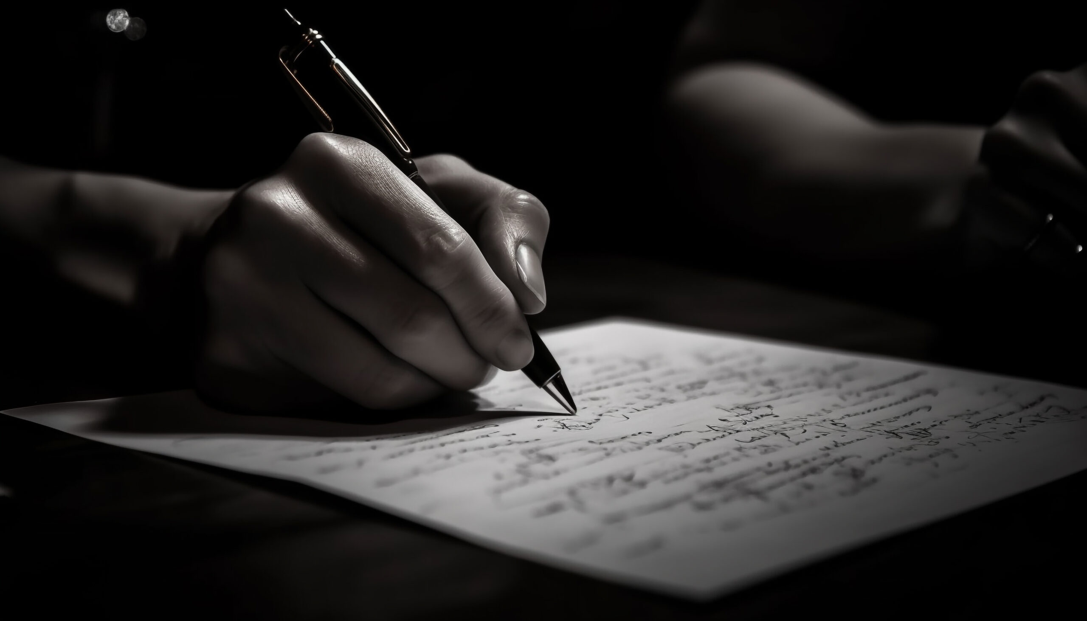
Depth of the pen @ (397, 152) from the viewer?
Approximately 31 centimetres.
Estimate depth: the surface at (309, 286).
Estimated at 29 centimetres.
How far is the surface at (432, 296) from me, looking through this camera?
Roughly 29 centimetres.
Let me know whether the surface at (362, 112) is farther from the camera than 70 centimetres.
No.
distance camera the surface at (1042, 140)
38 centimetres or so.
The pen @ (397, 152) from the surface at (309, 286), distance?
~4 centimetres
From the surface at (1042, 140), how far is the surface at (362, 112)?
Looks like 22 centimetres.
